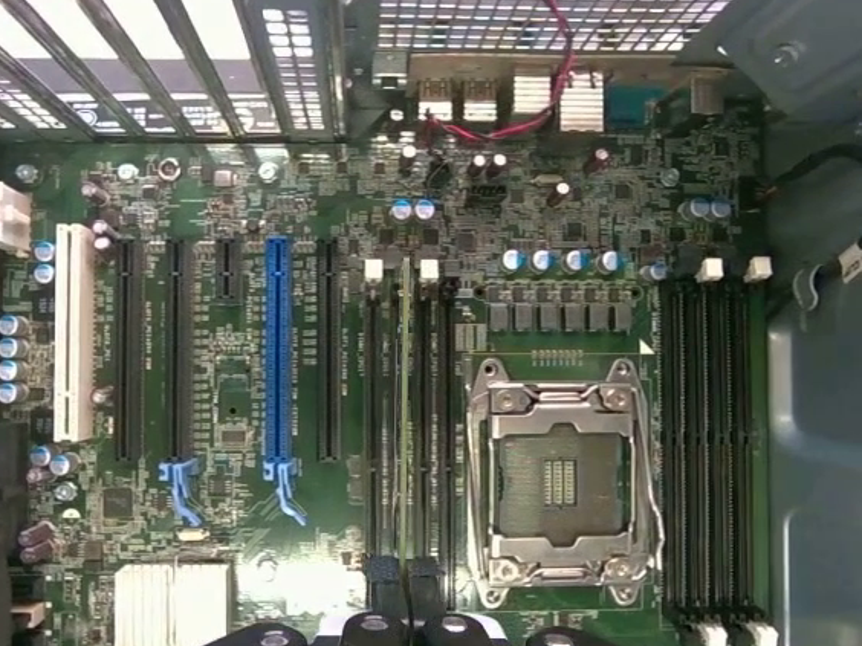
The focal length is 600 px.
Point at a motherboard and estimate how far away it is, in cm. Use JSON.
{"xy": [303, 364], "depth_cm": 25.1}
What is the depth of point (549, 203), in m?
0.254
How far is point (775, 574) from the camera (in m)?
0.250
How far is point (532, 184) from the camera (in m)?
0.256
